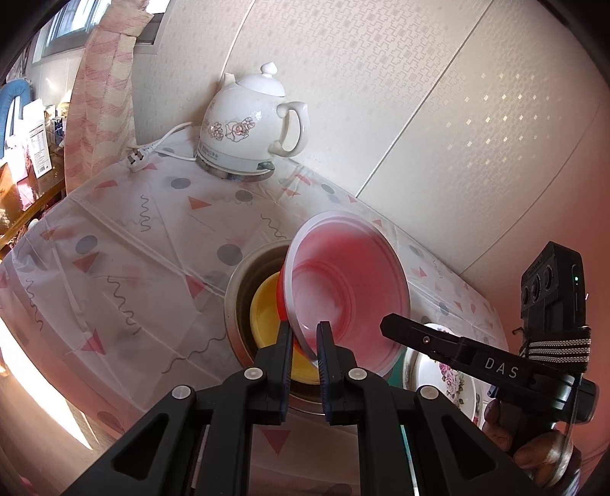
**Question:** Between the spot at (422, 318) and the spot at (120, 356), what's the distance? Give it in metres.
**Answer:** It's about 0.407 m.

**Question:** Distance from camera: which is greater, the spot at (422, 318) or the spot at (140, 323)?
**Answer:** Looks like the spot at (422, 318).

**Question:** From the spot at (140, 323), how far is the spot at (266, 250)? Give it in metres.
**Answer:** Somewhere around 0.141 m.

**Question:** The spot at (339, 85) — depth? Give it in metres.
**Answer:** Depth: 0.341 m.

**Question:** Which is at a greater distance from the camera, the spot at (355, 421) or the spot at (120, 356)?
**Answer:** Probably the spot at (120, 356).

**Question:** The spot at (379, 386) and the spot at (339, 85): distance? Give it in metres.
**Answer:** The distance is about 0.472 m.

**Question:** From this vantage point, how far off is the spot at (266, 250)? Give it in metres.
**Answer:** Approximately 0.221 m.

**Question:** How far away from the viewer does the spot at (379, 386) sit? Give it in metres.
**Answer:** 0.070 m.

